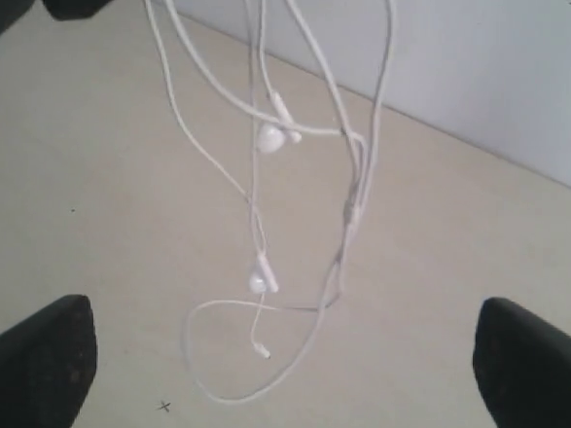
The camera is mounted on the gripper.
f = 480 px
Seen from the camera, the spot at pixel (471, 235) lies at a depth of 17.1 in.
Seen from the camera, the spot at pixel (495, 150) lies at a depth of 19.6 in.
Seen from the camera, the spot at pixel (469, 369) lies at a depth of 14.1 in.
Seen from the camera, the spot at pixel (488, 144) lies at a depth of 19.6 in.
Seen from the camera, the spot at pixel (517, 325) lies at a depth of 4.0 in.
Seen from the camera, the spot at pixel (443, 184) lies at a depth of 18.6 in.
